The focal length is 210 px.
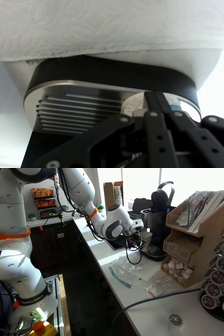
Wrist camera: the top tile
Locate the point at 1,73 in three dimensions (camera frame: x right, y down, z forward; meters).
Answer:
(-0.132, -0.012, 0.252)

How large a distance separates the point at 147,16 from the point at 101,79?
6.9cm

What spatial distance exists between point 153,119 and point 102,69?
3.92 inches

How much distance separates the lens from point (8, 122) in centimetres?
35.5

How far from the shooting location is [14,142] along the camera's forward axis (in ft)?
1.38

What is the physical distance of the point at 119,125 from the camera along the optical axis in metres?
0.11

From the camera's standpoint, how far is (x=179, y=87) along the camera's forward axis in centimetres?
21.1

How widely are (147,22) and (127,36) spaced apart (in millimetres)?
22

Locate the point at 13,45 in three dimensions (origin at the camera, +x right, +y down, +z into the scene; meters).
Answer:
(-0.092, -0.036, 0.199)

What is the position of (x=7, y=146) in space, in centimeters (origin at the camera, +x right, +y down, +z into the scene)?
(-21.8, 13.1, 44.5)

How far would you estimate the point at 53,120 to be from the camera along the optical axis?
253 mm

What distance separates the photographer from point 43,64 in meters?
0.22

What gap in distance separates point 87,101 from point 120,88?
1.55 inches

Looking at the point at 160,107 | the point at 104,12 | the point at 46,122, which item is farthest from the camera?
the point at 46,122

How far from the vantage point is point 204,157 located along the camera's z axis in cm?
8.5

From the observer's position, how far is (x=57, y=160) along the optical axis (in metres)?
0.09

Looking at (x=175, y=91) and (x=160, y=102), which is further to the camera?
(x=175, y=91)

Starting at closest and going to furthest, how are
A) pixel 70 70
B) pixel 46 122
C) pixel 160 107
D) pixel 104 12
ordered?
1. pixel 160 107
2. pixel 104 12
3. pixel 70 70
4. pixel 46 122

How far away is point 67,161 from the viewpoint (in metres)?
0.09

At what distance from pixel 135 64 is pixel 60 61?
0.08 meters

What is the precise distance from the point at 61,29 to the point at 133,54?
73 mm

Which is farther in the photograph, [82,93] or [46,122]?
[46,122]

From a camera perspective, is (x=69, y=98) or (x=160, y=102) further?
(x=69, y=98)
